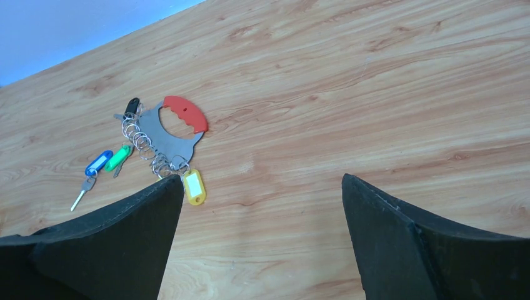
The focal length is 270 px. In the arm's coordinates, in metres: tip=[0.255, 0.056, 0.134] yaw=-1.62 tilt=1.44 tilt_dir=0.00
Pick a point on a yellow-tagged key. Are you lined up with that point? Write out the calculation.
Yellow-tagged key: at (195, 192)
Going straight down, the gripper lands at: (304, 235)
Error right in the picture ≈ -0.125 m
Error up in the picture ≈ 0.060 m
Picture right, in the arm's axes = (cos(yaw), sin(yaw)) = (cos(-1.62), sin(-1.62)) = (-0.049, -0.999)
Picture up, in the arm's axes = (-sin(yaw), cos(yaw)) = (0.999, -0.049)
Move = error right * picture right + error up * picture up = -0.125 * (-0.049, -0.999) + 0.060 * (0.999, -0.049) = (0.066, 0.122) m
New position = tip + move = (0.255, 0.056) + (0.066, 0.122) = (0.321, 0.178) m
Distance to move = sqrt(0.066^2 + 0.122^2) = 0.139 m
Lined up (within 0.02 m)? 0.139 >= 0.02, so no
